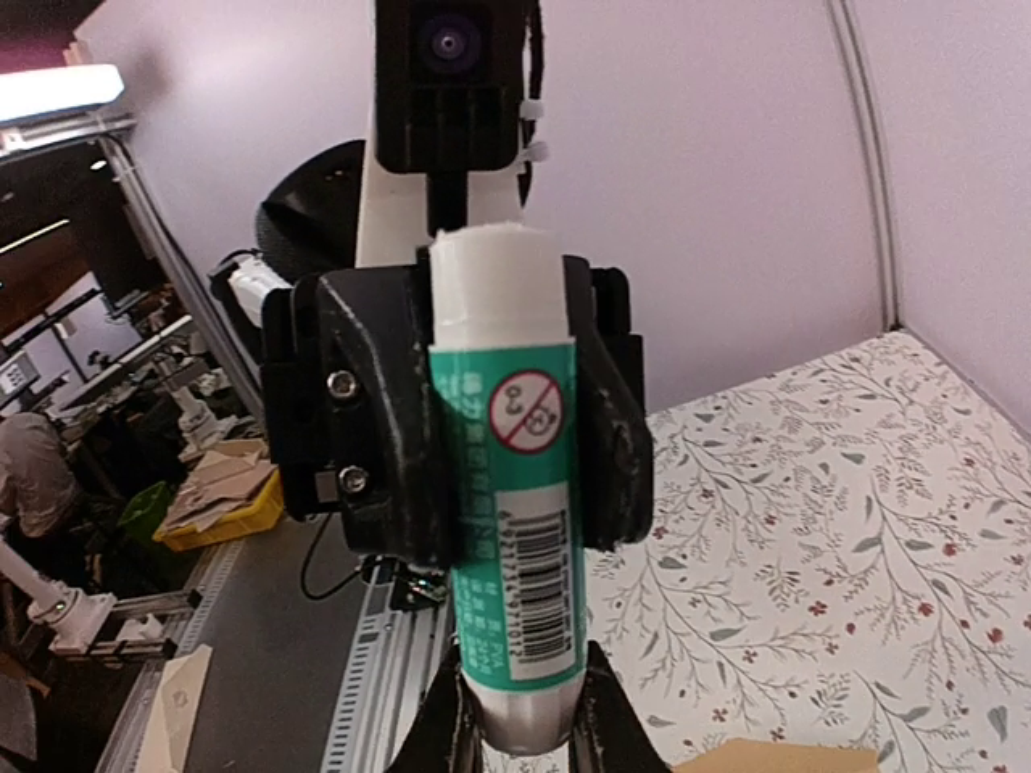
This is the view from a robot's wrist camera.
Given the glue stick at column 503, row 353 and the envelope at column 178, row 701, return the one farther from the camera.
Answer: envelope
The envelope at column 178, row 701 is how far from the white cap at column 500, row 277? Report lengths in centimetres. Roughly is fine.
Answer: 84
